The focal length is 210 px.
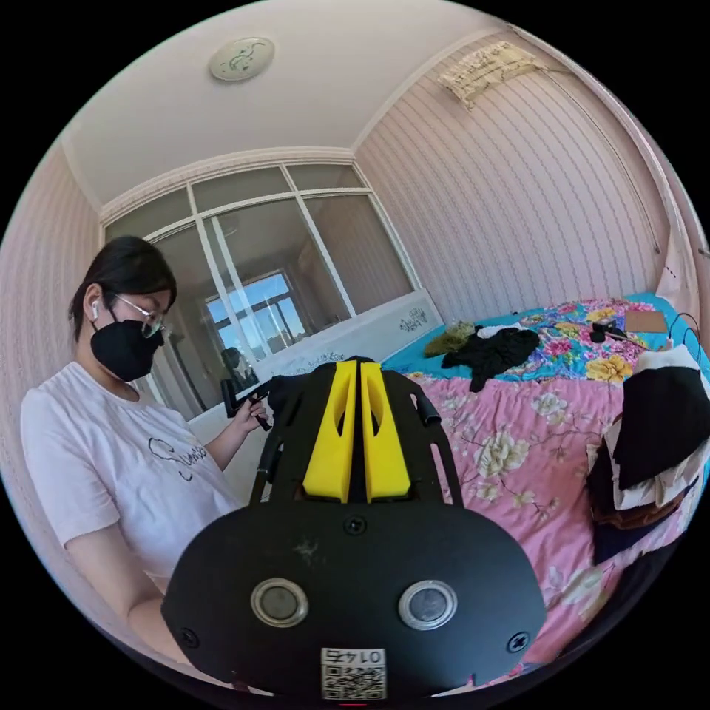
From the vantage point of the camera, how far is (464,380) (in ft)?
3.44

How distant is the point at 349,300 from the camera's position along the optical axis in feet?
6.70

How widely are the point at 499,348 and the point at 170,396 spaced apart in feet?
8.27

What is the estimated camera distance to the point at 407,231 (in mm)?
2230

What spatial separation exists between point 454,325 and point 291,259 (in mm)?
1642

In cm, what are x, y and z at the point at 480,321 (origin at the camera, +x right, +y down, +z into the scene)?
(138.6, -44.3, 198.1)

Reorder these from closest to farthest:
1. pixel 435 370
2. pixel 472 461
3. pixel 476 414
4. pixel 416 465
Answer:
1. pixel 416 465
2. pixel 472 461
3. pixel 476 414
4. pixel 435 370

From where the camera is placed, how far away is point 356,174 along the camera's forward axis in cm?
213.7

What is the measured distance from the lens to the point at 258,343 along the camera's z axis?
1.65 meters

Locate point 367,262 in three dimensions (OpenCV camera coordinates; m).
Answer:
(0.174, -1.163, 2.258)

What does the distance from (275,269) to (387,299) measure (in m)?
1.29

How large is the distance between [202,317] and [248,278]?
0.53 m

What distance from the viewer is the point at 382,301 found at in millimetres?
2326

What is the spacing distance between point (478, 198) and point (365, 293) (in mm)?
1575

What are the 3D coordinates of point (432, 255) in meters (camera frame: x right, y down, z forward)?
(0.937, -1.249, 2.150)

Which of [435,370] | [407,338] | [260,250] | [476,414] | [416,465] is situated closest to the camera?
[416,465]

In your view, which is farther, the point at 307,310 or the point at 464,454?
the point at 307,310

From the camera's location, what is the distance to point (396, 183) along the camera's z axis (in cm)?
195.2

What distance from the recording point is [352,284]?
7.079 feet

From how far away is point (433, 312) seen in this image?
2378 mm

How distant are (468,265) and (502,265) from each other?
1.238 feet

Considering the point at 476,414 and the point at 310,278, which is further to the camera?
the point at 310,278

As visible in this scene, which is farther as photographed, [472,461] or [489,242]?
[489,242]
